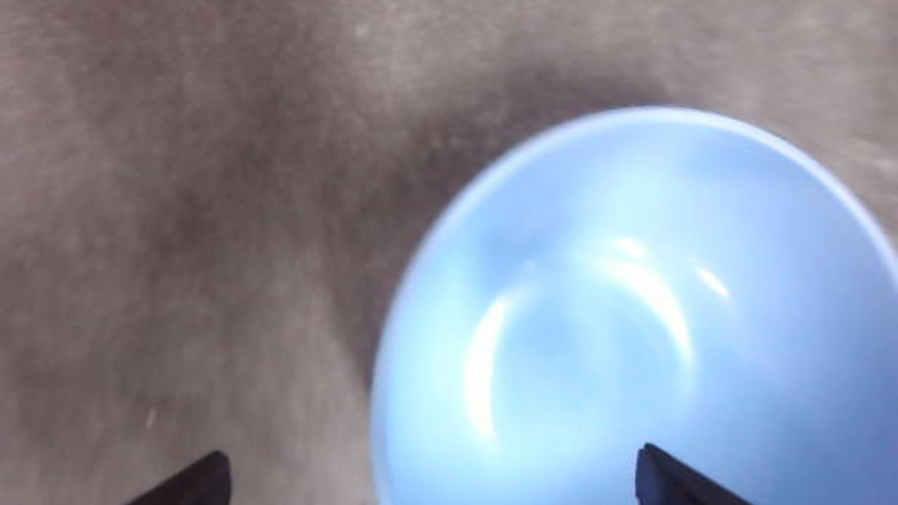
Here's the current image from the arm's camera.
Looking through the camera, the bowl at [617, 363] is about 7.6 inches away.
Compared with the jaws, the bowl at [617, 363] is off to the right.
